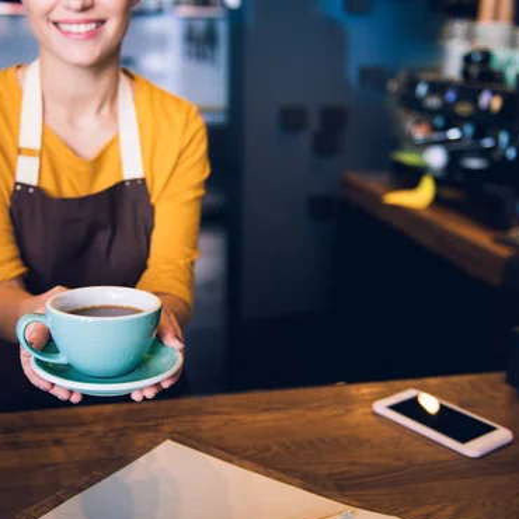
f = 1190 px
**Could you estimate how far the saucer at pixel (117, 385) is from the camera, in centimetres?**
109.3

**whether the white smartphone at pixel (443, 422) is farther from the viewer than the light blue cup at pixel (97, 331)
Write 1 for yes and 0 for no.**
1

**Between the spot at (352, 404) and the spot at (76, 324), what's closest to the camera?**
spot at (76, 324)

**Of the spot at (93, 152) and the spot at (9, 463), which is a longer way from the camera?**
spot at (93, 152)

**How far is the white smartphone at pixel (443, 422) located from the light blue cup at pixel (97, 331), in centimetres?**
40.6

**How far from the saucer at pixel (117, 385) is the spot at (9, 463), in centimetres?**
17.3

